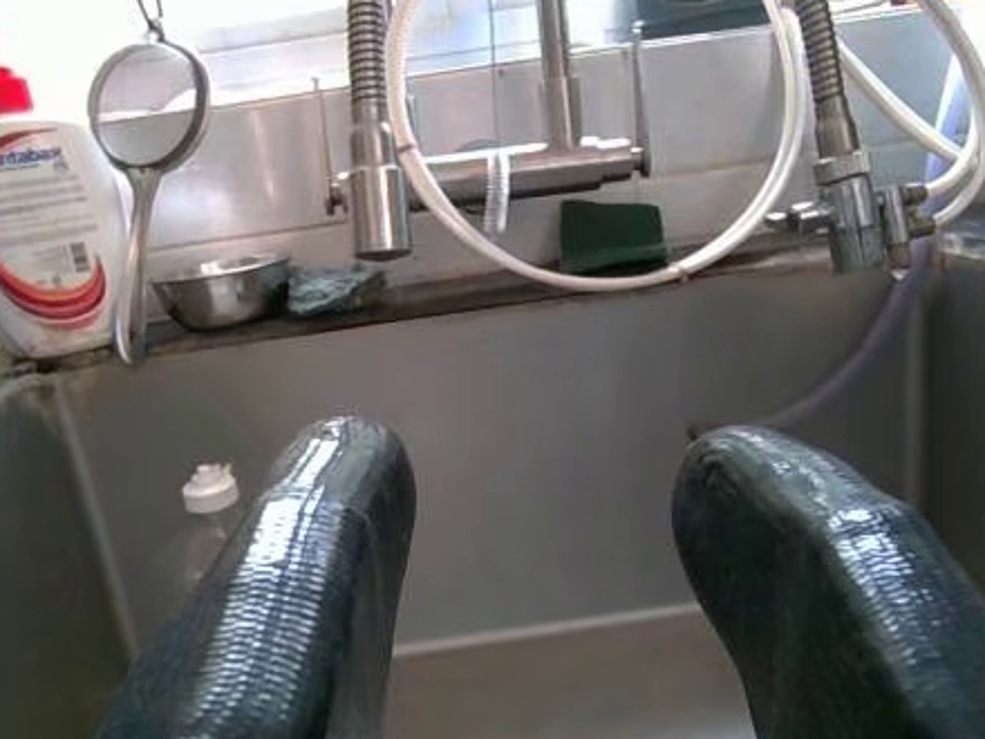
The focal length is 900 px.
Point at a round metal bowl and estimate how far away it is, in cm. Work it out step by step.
Pixel: (209, 296)
Edge pixels: (163, 305), (286, 281)
Span in the image = sqrt((286 - 163)**2 + (305 - 281)**2) = 125 px
Actual span ~ 7.1 cm
Distance = focal length * actual span / span in the image = 900 * 7.1 / 125 = 51.1 cm
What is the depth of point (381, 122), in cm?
34.4
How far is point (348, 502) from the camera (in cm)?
7.7
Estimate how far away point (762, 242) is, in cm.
52.4
